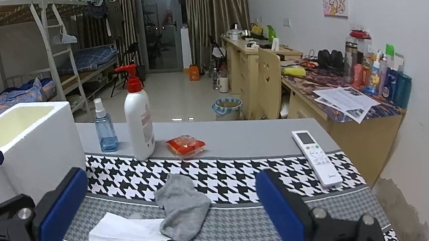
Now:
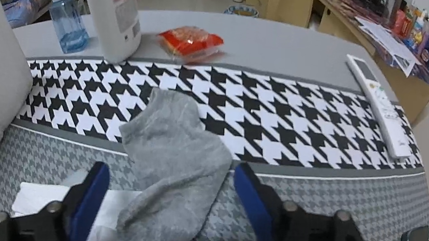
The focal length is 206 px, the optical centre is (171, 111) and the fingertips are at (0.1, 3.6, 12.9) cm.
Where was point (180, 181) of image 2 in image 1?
[186, 208]
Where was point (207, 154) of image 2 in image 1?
[198, 201]
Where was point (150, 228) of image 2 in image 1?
[175, 229]
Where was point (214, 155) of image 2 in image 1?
[202, 201]
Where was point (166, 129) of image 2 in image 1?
[177, 192]
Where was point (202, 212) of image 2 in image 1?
[198, 223]
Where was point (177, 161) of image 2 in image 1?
[184, 204]
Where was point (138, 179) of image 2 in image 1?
[165, 215]
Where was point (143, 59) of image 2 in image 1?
[158, 158]
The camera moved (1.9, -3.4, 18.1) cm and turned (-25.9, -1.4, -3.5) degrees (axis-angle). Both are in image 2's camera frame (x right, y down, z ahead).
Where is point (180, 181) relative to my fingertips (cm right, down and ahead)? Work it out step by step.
Same point in image 1: (186, 208)
Lens distortion: too large to triangulate
Estimated depth ≈ 13.0 cm
Right of the camera ≈ 0.6 cm
Down from the camera ≈ 4.6 cm
From the fingertips = (right, down, depth) - fingertips = (0.6, 4.6, 13.0) - (0.1, 3.6, 12.9) = (0.5, 1.0, 0.1) cm
Would the fingertips close on that exact spot? yes
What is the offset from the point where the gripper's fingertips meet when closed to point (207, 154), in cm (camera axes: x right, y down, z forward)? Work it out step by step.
Same point in image 1: (198, 201)
Lens distortion: too large to triangulate
Estimated depth ≈ 15.4 cm
Right of the camera = (x - centre x) × depth / focal length = (207 - 171) × 15.4 / 206 = 2.7 cm
Down from the camera = (y - centre y) × depth / focal length = (154 - 111) × 15.4 / 206 = 3.2 cm
From the fingertips = (right, down, depth) - fingertips = (2.7, 3.2, 15.4) - (0.1, 3.6, 12.9) = (2.6, -0.4, 2.5) cm
Would the fingertips close on that exact spot? no
